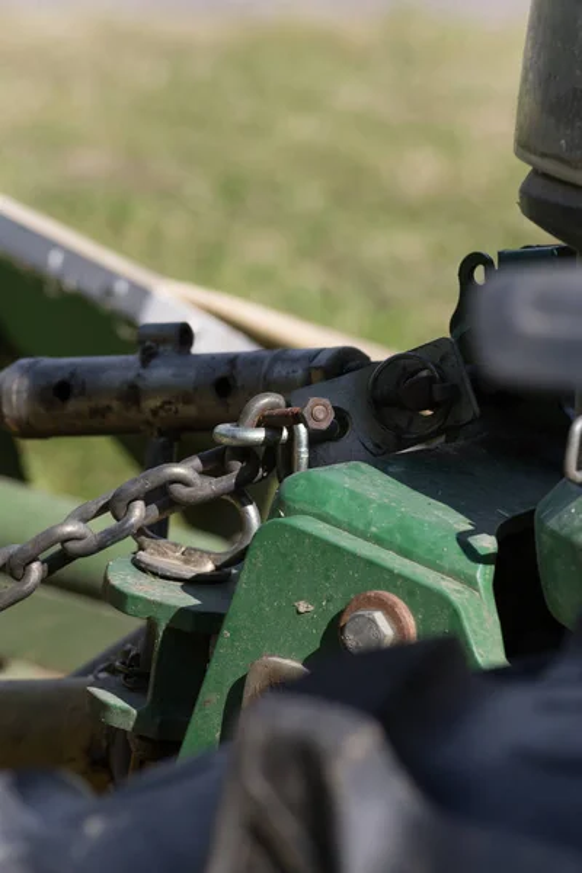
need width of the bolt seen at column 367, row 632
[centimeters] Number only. 2.9
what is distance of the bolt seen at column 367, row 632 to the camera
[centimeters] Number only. 145.5
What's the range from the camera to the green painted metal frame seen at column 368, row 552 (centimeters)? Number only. 148.9
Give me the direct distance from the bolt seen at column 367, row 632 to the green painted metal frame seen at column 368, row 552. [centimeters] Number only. 5.5
